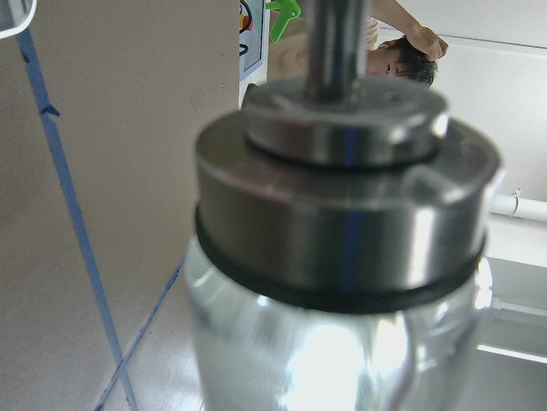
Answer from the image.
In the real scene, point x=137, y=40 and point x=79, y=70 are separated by 8 centimeters, point to point.
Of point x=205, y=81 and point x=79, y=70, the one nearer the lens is point x=79, y=70.
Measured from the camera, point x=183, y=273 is 52 centimeters away.
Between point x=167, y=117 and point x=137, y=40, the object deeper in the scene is point x=167, y=117.
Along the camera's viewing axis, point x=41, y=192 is 23 centimeters out.
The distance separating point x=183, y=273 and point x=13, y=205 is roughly 32 centimeters.
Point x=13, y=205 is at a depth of 21 centimeters.
